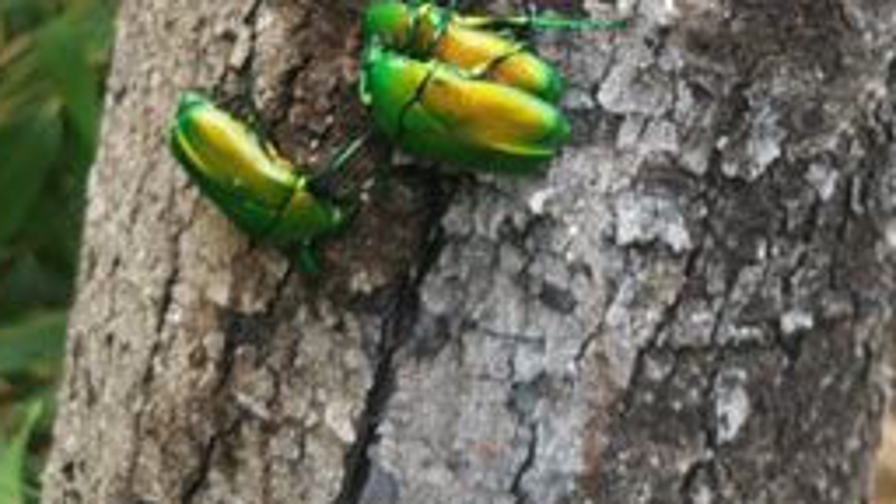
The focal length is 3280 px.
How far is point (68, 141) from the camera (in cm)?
59.0
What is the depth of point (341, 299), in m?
0.43
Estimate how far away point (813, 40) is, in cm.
42.2
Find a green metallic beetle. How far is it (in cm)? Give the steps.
Location: (474, 40)
Opposite edges: (365, 19), (617, 26)
Size in the image = sqrt((617 - 365)^2 + (26 - 19)^2) = 252 px
Physical size ≈ 3.2 cm
Distance from the camera = focal length * physical size / size in the image = 3280 * 3.2 / 252 = 41.7 cm
